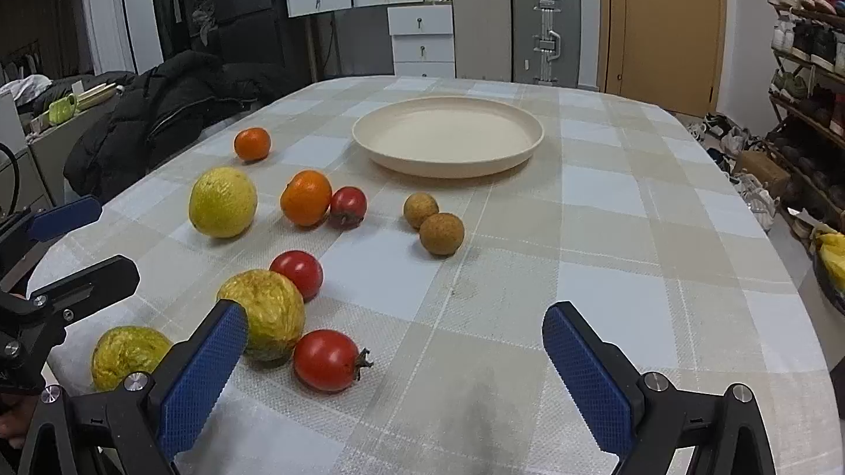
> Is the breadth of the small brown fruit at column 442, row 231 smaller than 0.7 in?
no
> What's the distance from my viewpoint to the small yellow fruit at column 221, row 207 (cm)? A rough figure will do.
24 cm
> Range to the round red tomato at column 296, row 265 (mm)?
200 mm
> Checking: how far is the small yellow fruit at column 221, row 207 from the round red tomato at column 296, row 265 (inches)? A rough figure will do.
4 in
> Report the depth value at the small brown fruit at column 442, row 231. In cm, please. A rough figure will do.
23 cm
